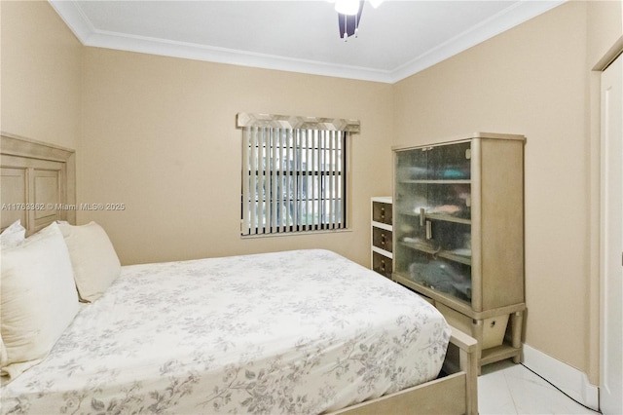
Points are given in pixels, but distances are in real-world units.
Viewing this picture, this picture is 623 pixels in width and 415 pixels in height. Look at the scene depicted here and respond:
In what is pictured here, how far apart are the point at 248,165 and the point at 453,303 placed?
2.23m

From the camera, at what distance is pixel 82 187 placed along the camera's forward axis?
274 centimetres

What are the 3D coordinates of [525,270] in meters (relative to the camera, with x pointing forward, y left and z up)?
(2.31, -1.57, -0.46)

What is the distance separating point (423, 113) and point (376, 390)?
2756mm

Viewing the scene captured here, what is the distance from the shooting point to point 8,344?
1.11 m

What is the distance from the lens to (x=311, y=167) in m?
3.46

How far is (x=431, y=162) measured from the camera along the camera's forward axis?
104 inches

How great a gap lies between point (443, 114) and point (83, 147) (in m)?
3.29

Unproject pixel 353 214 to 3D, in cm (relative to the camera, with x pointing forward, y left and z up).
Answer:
(364, -49, -8)

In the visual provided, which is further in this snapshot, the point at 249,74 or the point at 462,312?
the point at 249,74

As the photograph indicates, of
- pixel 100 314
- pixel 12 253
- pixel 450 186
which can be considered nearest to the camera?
pixel 12 253

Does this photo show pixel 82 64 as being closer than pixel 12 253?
No

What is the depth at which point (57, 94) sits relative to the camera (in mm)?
2262

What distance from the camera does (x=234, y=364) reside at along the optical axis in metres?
1.23

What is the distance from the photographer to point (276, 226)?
3.35 meters

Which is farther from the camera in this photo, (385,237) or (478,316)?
(385,237)

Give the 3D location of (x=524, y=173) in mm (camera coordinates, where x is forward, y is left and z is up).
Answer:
(2309, -1555, 246)

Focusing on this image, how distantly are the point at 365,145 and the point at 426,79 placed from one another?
923 millimetres

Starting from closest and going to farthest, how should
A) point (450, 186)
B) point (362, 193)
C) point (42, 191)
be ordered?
point (42, 191), point (450, 186), point (362, 193)

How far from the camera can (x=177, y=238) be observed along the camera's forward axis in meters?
3.02

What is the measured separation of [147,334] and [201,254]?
1778 mm

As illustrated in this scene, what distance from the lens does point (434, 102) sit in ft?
10.4

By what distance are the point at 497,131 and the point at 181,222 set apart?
9.39 feet
